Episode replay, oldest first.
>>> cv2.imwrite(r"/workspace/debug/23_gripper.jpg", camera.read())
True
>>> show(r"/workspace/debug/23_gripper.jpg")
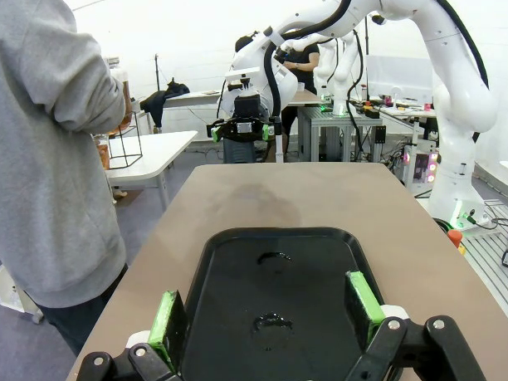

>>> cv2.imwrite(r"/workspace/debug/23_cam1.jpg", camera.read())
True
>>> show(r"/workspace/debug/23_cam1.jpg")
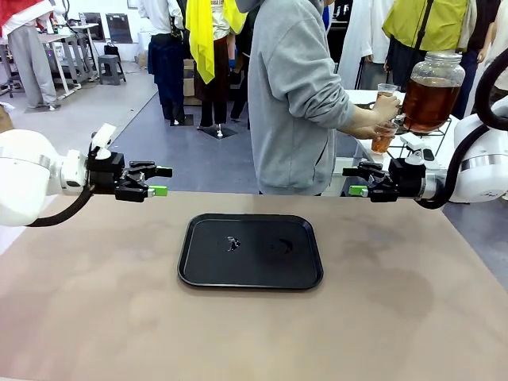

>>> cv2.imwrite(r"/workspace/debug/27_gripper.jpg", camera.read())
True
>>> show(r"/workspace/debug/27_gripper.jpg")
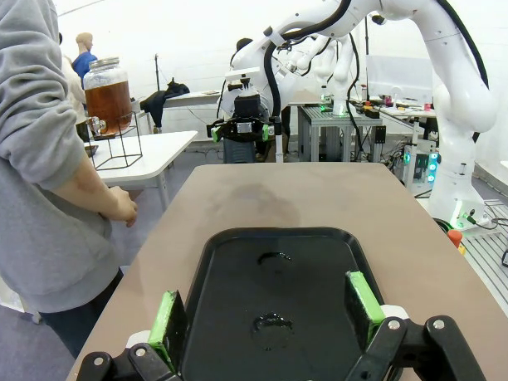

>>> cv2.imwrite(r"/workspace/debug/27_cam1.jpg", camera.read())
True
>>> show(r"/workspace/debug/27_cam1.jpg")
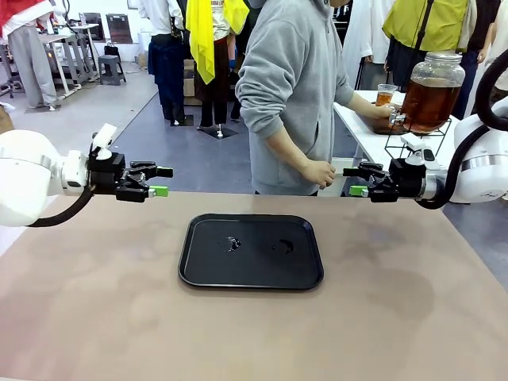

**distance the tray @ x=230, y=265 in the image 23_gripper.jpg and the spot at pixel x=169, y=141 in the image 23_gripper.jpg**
Roughly 33.8 inches.

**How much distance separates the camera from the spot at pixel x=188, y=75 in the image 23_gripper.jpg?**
I'd estimate 146.8 inches.

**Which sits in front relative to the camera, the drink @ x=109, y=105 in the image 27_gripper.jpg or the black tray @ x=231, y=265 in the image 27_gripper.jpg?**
The black tray sits closer.

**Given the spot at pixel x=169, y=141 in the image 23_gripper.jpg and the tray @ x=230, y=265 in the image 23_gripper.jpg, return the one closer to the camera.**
The tray @ x=230, y=265 in the image 23_gripper.jpg.

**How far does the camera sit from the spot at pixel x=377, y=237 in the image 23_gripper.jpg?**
Looks like 20.8 inches.

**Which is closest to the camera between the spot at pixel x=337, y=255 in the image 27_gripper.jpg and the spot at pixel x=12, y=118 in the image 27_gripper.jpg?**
The spot at pixel x=12, y=118 in the image 27_gripper.jpg is closest.

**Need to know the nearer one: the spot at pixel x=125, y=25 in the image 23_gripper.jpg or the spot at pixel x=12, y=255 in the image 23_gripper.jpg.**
The spot at pixel x=12, y=255 in the image 23_gripper.jpg sits closer.

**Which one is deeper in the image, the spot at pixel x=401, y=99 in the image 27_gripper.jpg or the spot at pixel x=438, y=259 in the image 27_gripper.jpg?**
The spot at pixel x=401, y=99 in the image 27_gripper.jpg, I'd say.

